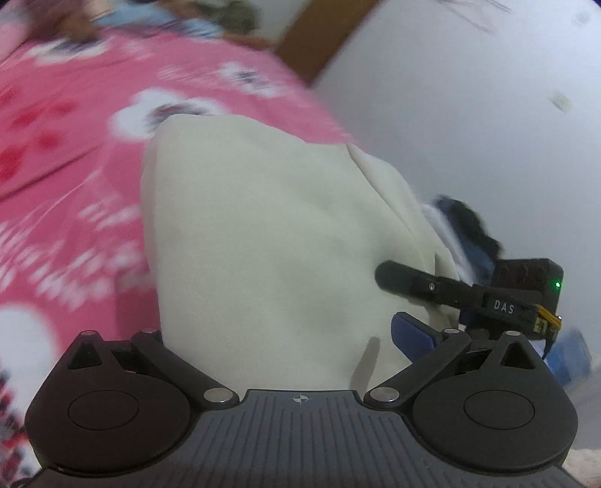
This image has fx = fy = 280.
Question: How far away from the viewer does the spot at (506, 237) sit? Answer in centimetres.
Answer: Its depth is about 113.1 cm.

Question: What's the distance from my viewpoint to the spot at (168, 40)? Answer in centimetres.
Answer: It's 61.6 cm away.

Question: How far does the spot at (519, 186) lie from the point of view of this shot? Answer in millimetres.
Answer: The spot at (519, 186) sits about 1055 mm away.

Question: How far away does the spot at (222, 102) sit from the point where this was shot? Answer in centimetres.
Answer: About 53.3 cm from the camera.

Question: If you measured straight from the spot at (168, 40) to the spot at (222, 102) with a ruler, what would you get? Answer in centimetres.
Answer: Approximately 41.1 cm.

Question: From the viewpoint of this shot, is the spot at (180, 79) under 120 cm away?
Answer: yes

